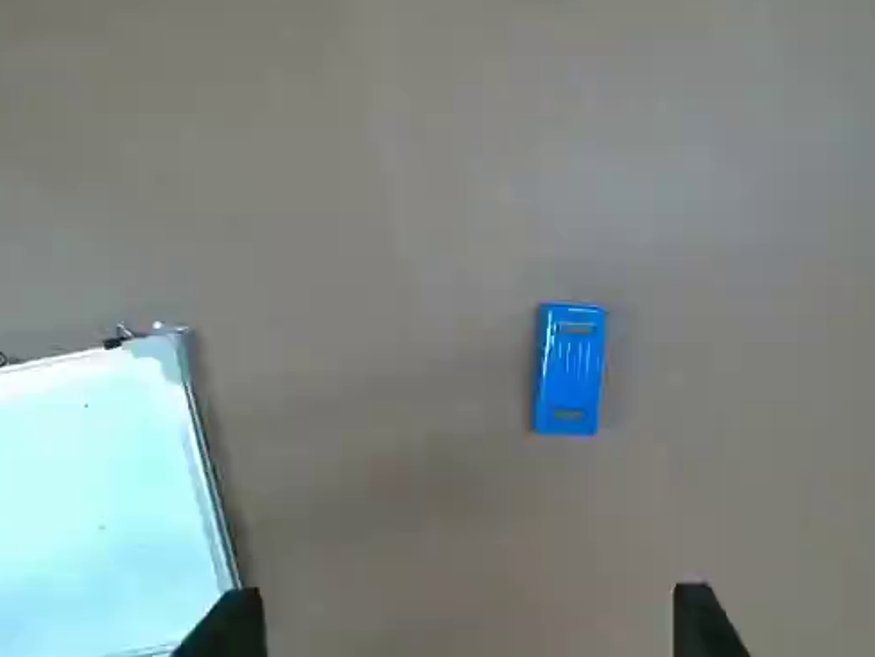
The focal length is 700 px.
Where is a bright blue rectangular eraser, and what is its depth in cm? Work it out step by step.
Pixel: (572, 329)
Opposite edges: (565, 433), (573, 304)
Size in pixels = √((573 − 565)² + (433 − 304)²) = 129 px
Physical size ≈ 10.7 cm
Distance from the camera = focal length × physical size ÷ size in pixels = 700 × 10.7 ÷ 129 = 58.1 cm
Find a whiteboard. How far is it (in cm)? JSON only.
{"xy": [86, 550], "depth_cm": 62.4}
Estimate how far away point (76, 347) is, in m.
0.609
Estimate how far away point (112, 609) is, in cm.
63.1
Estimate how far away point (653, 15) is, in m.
0.570
